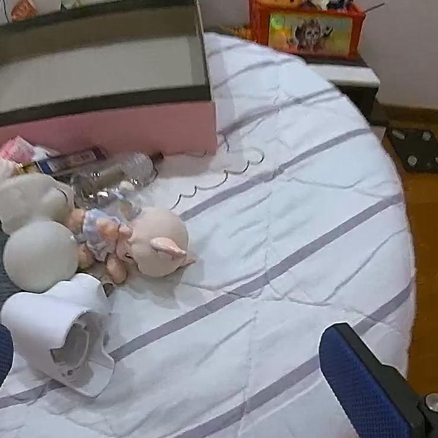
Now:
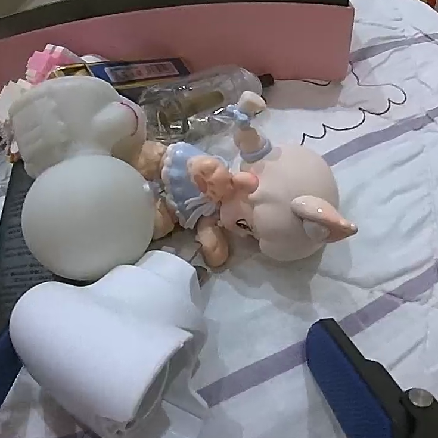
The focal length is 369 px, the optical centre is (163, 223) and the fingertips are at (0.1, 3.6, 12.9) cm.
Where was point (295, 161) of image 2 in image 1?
[155, 217]
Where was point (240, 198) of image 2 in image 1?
[124, 241]
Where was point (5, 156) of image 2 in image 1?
out of view
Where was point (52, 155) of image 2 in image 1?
[19, 222]
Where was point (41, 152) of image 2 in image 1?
[13, 220]
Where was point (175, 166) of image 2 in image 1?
[89, 224]
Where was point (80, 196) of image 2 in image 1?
[35, 246]
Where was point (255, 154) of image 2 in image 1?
[131, 216]
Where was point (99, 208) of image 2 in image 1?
[47, 251]
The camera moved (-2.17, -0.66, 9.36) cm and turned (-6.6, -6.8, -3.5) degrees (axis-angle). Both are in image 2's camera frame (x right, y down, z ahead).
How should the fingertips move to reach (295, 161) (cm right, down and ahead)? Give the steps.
Same point in image 1: (155, 217)
Lens distortion: too large to triangulate
Depth ~ 10.9 cm
Right of the camera ~ 4.1 cm
Down from the camera ~ -1.9 cm
From the fingertips = (right, down, depth) - fingertips = (4.1, -1.9, 10.9) - (0.1, 3.6, 12.9) = (4.0, -5.5, -2.0) cm
Is that point where the fingertips would close? no
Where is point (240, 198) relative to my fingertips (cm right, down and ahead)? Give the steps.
Same point in image 1: (124, 241)
Lens distortion: small
With the camera's turn undone = (124, 241) rotated by (6.6, 6.8, 3.5) degrees = (168, 197)
Disparity in x = 168 - 240 = -72 px
Pixels from centre = 168 - 163 = 5 px
Depth = (focal length * move right - pixels from centre * move ahead) / disparity = (369 * (-2.17) - 5 * 9.36) / (-72) = (-800.73 - 46.8) / (-72) = -847.53 / (-72) = 11.8 cm
Right of the camera = (x - centre x) * depth / focal length = (240 - 163) * 11.8 / 369 = 2.5 cm
Down from the camera = (y - centre y) * depth / focal length = (198 - 223) * 11.8 / 369 = -0.8 cm
From the fingertips = (right, down, depth) - fingertips = (2.5, -0.8, 11.8) - (0.1, 3.6, 12.9) = (2.4, -4.4, -1.1) cm
Is that point where the fingertips would close? no
